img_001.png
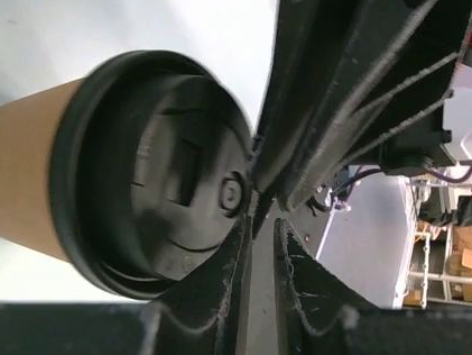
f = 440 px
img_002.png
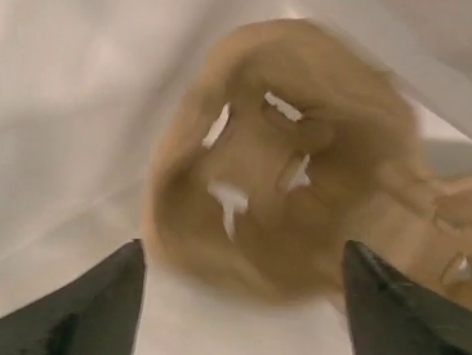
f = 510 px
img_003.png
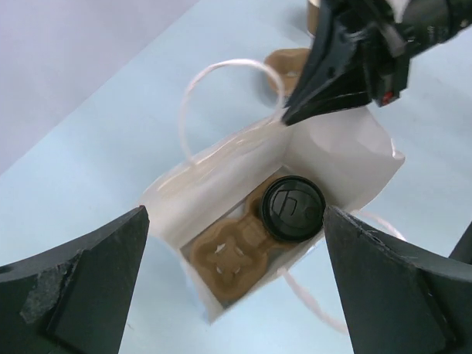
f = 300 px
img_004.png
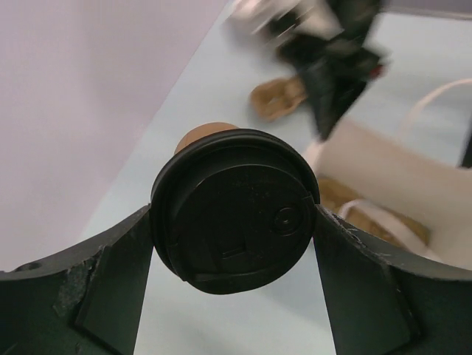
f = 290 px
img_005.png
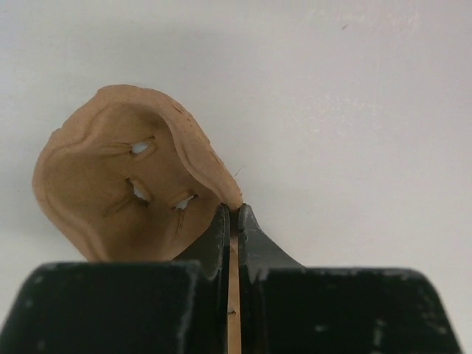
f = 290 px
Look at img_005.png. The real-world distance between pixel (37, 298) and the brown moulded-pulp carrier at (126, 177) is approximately 15.5 cm.
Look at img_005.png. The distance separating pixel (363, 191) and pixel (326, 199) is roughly 2.6 cm.
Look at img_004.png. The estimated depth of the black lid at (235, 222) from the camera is 12.6 cm.
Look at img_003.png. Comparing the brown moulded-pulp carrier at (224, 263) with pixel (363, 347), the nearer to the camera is pixel (363, 347).
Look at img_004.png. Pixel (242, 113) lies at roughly 70.8 cm from the camera.
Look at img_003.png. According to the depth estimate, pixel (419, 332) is 7.2 cm from the camera.
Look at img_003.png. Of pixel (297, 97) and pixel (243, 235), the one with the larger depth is pixel (243, 235).
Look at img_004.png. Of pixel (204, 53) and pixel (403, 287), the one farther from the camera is pixel (204, 53).
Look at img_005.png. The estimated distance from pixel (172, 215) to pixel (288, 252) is 8.9 cm.
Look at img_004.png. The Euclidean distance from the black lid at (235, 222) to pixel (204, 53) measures 78.5 cm.
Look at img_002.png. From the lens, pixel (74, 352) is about 9.0 cm away.
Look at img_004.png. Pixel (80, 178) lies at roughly 64.2 cm from the camera.
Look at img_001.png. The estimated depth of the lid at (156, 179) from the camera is 13.7 cm.
